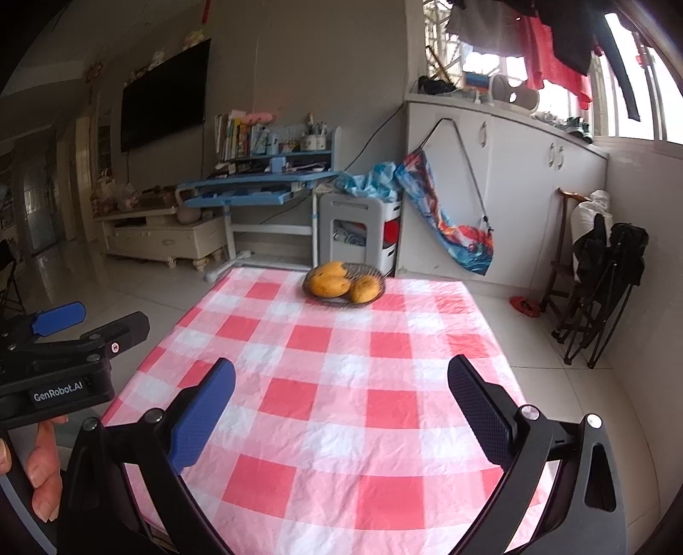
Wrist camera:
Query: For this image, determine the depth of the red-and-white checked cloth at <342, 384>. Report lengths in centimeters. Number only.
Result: 28.6
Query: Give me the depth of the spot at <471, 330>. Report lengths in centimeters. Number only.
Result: 37.0
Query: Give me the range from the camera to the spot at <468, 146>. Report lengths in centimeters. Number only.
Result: 97.9
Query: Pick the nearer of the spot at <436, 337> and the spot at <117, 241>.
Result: spot at <436, 337>
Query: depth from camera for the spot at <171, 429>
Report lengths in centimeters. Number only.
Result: 5.8
